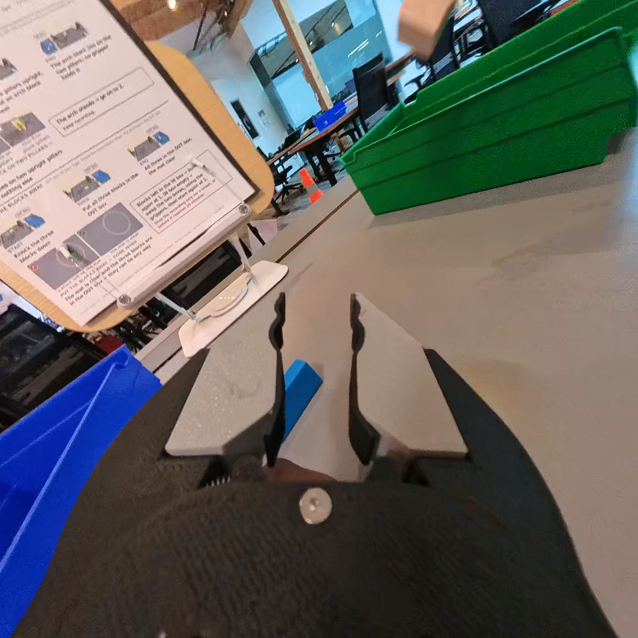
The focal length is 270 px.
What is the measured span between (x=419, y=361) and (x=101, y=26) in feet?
1.689

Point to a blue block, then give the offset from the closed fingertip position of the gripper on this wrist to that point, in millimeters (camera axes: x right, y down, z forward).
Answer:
(300,386), offset (-15, 70, 68)

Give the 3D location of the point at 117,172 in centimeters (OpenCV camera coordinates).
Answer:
(-24.8, -18.0, 32.9)

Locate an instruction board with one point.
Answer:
(103, 155)

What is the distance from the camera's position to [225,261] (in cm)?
175.5

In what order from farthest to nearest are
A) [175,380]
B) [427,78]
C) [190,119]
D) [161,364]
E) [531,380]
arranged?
[427,78] > [161,364] > [190,119] > [531,380] > [175,380]

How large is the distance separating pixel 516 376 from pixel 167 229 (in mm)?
399

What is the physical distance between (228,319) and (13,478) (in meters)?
0.292

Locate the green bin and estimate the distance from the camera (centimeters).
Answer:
(500,138), 27.3 centimeters

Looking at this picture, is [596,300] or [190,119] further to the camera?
[190,119]

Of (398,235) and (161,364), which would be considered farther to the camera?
(161,364)

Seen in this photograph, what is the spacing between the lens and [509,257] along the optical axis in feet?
0.755

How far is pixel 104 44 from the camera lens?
0.317 meters

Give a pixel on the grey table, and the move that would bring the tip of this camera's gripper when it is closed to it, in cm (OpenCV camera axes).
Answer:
[483,310], offset (12.7, 0.8, 5.3)

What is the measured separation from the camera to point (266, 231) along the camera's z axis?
241.5cm

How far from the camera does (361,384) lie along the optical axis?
8.0 cm

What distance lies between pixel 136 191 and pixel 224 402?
0.381 metres

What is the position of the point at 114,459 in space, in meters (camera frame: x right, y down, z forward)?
(-0.046, 0.032, 0.061)

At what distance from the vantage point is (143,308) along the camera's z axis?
2.262 m

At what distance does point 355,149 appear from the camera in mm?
421

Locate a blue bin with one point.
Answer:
(52, 431)

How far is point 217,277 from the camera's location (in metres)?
1.752
